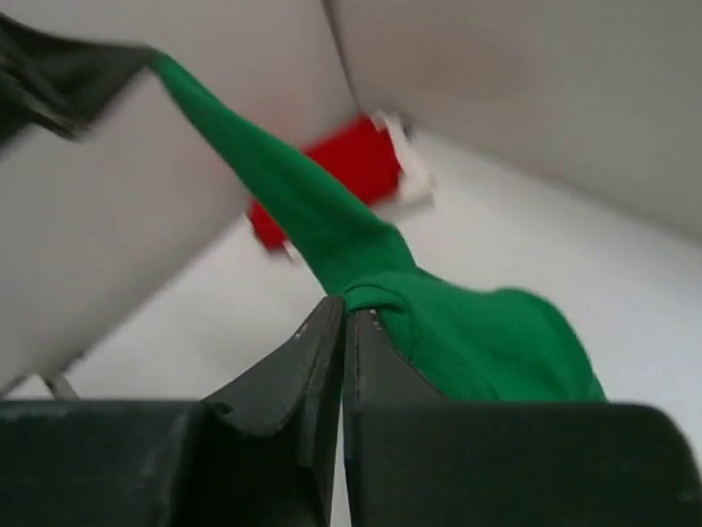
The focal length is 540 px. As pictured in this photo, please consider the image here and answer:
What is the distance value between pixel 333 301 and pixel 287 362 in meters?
0.048

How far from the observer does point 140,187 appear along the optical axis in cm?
82.6

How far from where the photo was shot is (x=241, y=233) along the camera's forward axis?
89.2 cm

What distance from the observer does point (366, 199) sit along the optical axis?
0.846 m

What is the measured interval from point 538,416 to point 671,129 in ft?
2.237

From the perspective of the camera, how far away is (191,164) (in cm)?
87.0

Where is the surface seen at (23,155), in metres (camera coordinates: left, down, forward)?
(0.421, -0.139, 0.696)

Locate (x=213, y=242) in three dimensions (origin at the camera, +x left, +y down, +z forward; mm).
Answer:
(231, -36, 911)

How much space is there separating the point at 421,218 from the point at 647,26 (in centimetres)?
38.1

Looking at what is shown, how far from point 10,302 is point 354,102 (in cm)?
66.2

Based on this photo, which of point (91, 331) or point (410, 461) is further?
point (91, 331)

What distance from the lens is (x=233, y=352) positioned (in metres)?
0.754

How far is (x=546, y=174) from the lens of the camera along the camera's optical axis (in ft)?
2.547

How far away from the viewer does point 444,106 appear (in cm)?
83.0

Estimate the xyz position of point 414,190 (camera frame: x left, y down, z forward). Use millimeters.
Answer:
(-101, -116, 845)

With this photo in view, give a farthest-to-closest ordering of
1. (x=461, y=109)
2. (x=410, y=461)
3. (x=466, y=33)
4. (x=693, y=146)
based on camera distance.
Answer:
(x=461, y=109)
(x=466, y=33)
(x=693, y=146)
(x=410, y=461)

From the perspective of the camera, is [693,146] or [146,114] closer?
[693,146]

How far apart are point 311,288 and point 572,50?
459 mm

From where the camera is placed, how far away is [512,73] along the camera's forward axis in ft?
2.280

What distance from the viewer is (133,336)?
819 millimetres

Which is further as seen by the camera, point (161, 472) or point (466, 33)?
point (466, 33)

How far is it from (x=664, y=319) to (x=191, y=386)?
0.607m

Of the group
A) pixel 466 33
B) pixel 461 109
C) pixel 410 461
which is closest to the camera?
pixel 410 461
